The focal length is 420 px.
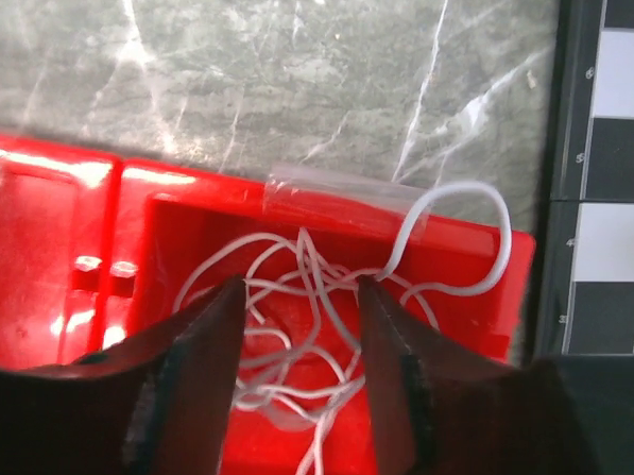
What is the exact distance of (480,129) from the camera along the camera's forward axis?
195 millimetres

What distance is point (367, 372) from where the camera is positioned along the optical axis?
14.1cm

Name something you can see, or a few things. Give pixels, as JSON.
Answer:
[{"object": "white strands", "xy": [313, 300]}]

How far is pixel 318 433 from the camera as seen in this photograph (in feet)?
0.657

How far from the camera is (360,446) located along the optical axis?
21.2 centimetres

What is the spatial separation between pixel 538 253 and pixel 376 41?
0.123 m

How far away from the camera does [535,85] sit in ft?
0.637

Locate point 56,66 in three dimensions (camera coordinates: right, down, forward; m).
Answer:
(-0.111, -0.073, 0.176)

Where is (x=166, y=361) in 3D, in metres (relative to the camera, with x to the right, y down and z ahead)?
(-0.029, 0.024, 0.079)

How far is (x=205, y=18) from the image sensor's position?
178 millimetres

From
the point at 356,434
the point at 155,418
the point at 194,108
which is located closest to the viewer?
the point at 155,418

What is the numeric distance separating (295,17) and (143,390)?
6.56 inches

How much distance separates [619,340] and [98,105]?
0.855 ft

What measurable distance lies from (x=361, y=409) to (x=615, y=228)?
145mm

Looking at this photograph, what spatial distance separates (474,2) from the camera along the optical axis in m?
0.186

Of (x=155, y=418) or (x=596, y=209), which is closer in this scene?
(x=155, y=418)

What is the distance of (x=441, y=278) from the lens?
138 millimetres

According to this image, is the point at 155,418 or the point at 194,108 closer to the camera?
the point at 155,418
